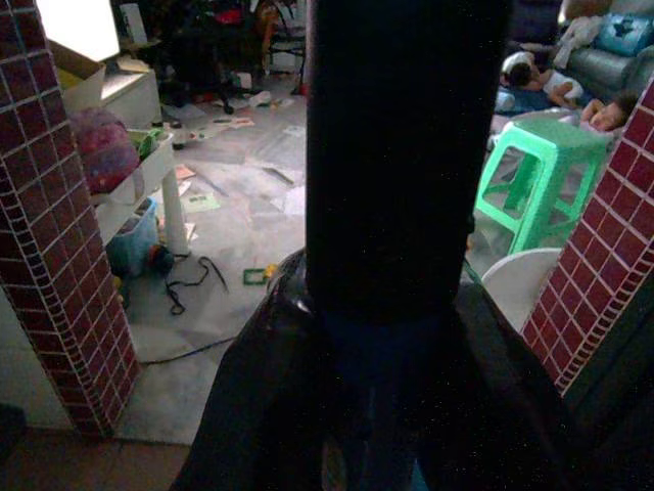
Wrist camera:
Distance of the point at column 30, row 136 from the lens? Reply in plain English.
The point at column 30, row 136 lies at roughly 56.4 centimeters from the camera.
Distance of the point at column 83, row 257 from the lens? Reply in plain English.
The point at column 83, row 257 lies at roughly 72.0 centimeters from the camera.
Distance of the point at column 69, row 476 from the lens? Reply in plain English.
The point at column 69, row 476 lies at roughly 81.8 centimeters from the camera.
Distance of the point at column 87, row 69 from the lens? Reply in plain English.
The point at column 87, row 69 lies at roughly 105.2 centimeters from the camera.
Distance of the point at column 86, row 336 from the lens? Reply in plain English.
The point at column 86, row 336 lies at roughly 75.0 centimeters from the camera.
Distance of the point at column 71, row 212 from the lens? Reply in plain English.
The point at column 71, row 212 lies at roughly 67.4 centimeters from the camera.
